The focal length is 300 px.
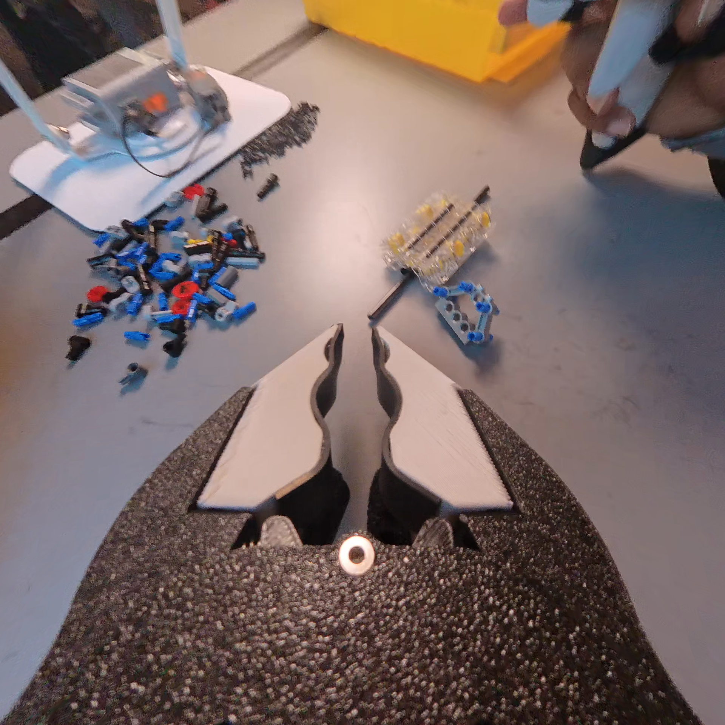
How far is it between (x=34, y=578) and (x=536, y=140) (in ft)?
1.453

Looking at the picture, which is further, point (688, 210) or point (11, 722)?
point (688, 210)

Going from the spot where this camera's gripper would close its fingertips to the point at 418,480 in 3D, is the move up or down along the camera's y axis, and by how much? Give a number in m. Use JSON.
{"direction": "down", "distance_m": 0.041}

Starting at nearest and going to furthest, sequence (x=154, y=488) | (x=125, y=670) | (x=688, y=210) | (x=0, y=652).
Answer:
(x=125, y=670) → (x=154, y=488) → (x=0, y=652) → (x=688, y=210)

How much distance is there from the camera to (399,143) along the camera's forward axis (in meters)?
0.275

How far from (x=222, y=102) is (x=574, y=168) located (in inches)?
12.42

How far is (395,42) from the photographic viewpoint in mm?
335

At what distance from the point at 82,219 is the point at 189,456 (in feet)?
0.922

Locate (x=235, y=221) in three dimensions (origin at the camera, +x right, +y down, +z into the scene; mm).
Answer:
(-96, -107, 230)

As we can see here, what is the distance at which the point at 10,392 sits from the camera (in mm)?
182

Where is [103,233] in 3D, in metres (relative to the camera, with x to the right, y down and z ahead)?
(-0.203, -0.101, 0.238)

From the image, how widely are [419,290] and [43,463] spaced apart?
237mm

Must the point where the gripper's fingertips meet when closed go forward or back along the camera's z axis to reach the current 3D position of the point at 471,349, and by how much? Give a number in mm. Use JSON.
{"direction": "forward", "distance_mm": 31}

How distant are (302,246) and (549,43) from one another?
368mm

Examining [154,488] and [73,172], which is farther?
[73,172]

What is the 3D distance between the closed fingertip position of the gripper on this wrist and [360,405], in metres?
0.043

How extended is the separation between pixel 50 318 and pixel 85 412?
0.083 metres

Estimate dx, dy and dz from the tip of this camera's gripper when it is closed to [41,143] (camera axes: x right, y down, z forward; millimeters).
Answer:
(-303, -192, 135)

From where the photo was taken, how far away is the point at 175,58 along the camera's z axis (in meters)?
0.294

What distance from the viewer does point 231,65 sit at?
13.76 inches

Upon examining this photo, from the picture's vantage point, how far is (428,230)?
0.201 m

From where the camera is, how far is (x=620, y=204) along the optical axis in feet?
0.759

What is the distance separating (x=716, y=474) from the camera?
0.149 metres

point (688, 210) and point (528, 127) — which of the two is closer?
point (688, 210)

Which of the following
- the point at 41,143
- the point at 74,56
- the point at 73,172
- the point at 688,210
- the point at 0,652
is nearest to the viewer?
the point at 0,652

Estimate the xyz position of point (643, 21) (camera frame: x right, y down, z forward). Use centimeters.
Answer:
(12.2, -14.7, 13.2)

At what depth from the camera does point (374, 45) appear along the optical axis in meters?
0.356
